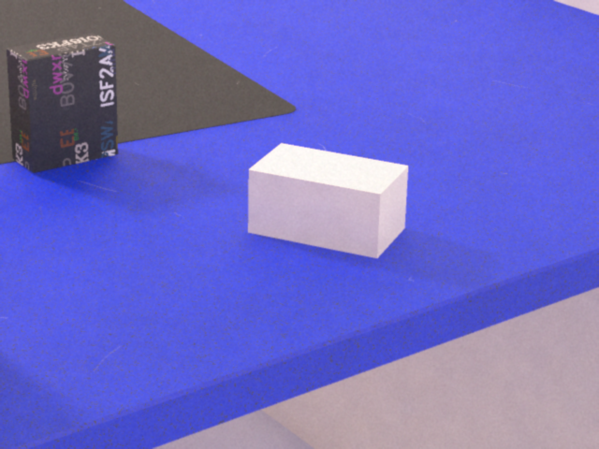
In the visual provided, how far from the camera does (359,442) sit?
6.407 feet

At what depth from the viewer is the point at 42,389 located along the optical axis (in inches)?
31.59

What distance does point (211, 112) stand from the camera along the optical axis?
1187 mm

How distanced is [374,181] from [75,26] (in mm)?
516

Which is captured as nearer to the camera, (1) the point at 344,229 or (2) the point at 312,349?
(2) the point at 312,349

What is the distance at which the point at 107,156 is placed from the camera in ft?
3.60

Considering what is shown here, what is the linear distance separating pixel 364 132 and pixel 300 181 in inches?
8.27

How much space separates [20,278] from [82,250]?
52mm

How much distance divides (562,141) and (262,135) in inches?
8.81

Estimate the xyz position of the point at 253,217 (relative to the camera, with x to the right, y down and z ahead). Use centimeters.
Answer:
(-2.9, -0.4, 98.2)

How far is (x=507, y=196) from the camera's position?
3.450 feet

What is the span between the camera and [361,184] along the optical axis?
0.95 meters

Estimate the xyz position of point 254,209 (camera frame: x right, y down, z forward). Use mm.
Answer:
(-29, -10, 980)

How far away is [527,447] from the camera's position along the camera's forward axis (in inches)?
66.53

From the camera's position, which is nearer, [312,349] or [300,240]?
[312,349]

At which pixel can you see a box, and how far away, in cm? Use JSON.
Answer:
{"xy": [63, 102], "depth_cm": 106.1}

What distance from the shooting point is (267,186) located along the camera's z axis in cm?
97.0
